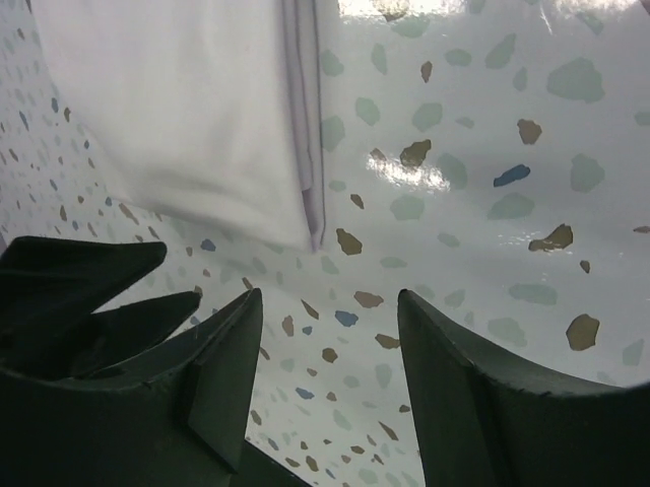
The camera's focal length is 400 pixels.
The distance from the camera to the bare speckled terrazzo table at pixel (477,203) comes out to 18.8 cm.
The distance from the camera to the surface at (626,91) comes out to 14.1 cm.
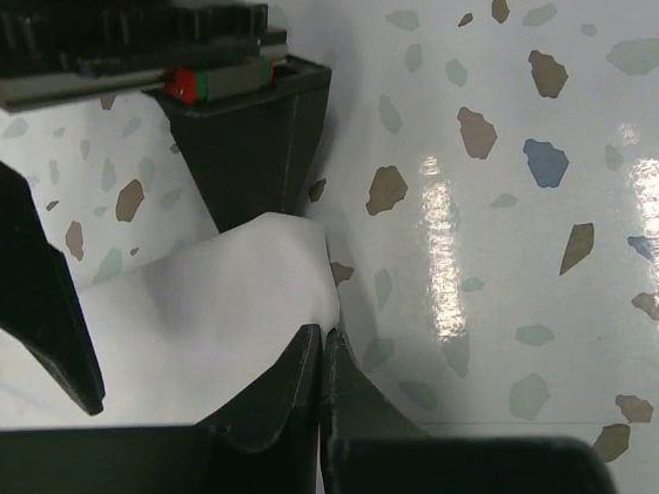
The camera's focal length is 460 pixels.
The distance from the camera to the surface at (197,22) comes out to 11.2 cm.
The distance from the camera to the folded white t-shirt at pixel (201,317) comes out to 18.9 cm.
